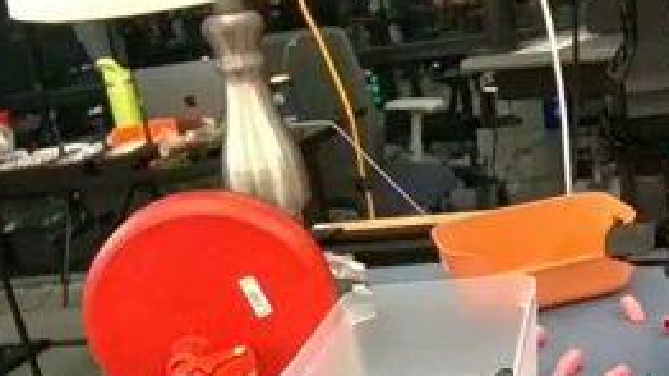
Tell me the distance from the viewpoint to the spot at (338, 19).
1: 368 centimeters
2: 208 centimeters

1: 368 centimeters

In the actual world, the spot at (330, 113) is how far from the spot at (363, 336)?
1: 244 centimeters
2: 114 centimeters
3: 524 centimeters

1: 244 centimeters

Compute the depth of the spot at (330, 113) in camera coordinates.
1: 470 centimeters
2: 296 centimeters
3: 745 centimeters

2: 296 centimeters

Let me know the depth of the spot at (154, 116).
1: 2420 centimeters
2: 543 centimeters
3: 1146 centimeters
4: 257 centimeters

4: 257 centimeters

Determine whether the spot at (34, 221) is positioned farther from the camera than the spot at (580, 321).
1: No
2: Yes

2: Yes

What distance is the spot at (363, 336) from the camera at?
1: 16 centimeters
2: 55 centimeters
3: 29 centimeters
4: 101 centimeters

2: 55 centimeters

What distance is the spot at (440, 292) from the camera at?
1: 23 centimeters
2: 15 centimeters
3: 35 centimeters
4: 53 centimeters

4: 53 centimeters

